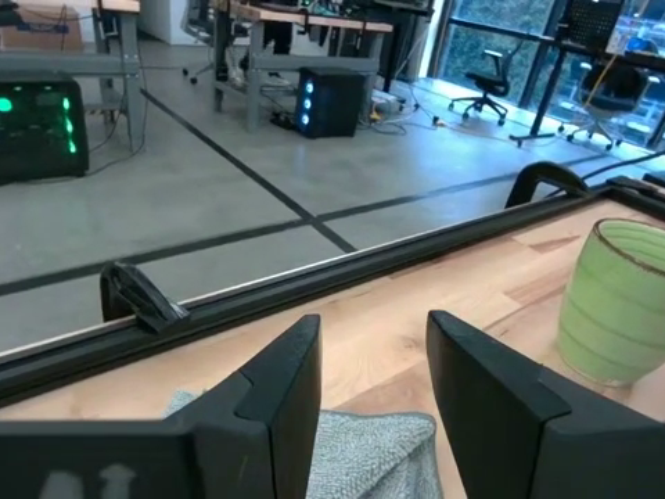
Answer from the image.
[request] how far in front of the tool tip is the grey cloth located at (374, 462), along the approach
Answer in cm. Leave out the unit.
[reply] 8.1
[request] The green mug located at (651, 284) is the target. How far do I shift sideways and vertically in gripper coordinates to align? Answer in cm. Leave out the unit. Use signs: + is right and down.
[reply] +18.9, +5.7
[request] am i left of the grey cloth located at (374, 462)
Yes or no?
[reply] yes
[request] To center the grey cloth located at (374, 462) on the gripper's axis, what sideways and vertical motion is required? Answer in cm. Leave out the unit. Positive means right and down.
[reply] +1.1, +12.2
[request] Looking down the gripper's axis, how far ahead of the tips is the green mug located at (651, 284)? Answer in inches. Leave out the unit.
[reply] 6.2
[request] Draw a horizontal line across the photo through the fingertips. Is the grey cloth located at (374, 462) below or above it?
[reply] below
